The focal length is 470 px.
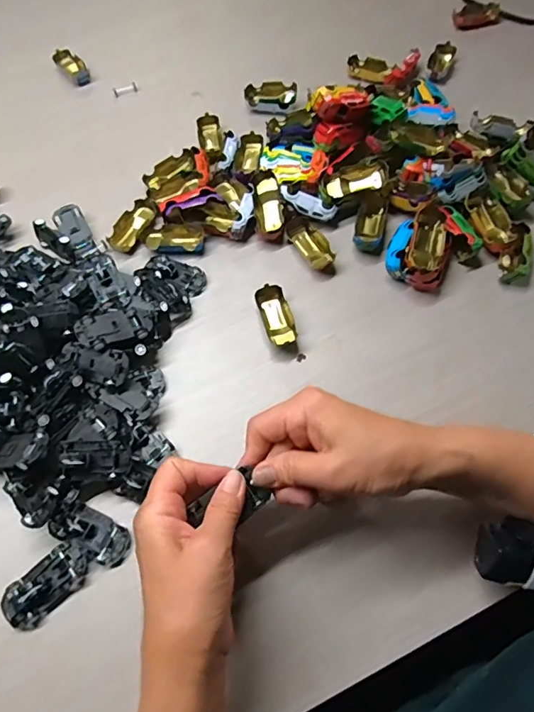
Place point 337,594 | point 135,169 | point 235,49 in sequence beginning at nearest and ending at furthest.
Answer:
point 337,594
point 135,169
point 235,49

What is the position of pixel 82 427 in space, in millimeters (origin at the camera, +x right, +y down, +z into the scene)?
(-149, 58, 376)

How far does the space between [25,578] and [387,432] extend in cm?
28.4

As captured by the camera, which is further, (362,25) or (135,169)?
(362,25)

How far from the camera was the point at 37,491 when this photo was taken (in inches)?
14.19

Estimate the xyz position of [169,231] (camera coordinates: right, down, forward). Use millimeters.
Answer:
(-104, -132, 488)

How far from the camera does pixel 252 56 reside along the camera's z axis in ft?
2.034

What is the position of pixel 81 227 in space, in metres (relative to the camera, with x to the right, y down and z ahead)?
(-0.198, -0.138, 0.492)

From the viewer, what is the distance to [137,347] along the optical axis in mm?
406

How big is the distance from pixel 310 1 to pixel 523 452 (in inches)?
27.75

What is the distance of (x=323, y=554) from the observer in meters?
0.361

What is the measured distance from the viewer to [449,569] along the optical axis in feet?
1.115

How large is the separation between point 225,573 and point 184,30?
0.702 meters

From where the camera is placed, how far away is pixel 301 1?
2.211 ft

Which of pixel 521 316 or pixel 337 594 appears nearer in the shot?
pixel 337 594

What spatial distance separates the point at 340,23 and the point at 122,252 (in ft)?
1.531

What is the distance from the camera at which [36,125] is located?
0.582 metres

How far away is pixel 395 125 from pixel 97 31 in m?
0.475

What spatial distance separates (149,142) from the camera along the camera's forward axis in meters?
0.562

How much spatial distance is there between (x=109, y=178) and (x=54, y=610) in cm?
44.1

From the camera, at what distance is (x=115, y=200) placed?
520 mm

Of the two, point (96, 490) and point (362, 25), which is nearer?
point (96, 490)

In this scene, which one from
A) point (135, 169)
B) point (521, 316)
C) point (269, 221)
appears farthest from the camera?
point (135, 169)
